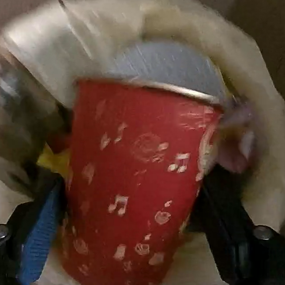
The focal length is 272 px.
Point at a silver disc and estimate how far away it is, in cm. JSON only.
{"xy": [164, 65], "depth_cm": 21.7}
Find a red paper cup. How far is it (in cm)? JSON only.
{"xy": [137, 180], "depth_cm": 8.4}
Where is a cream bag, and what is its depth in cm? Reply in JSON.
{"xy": [270, 92], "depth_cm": 19.7}
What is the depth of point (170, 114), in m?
0.084
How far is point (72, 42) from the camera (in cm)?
20.2
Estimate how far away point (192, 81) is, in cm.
21.3
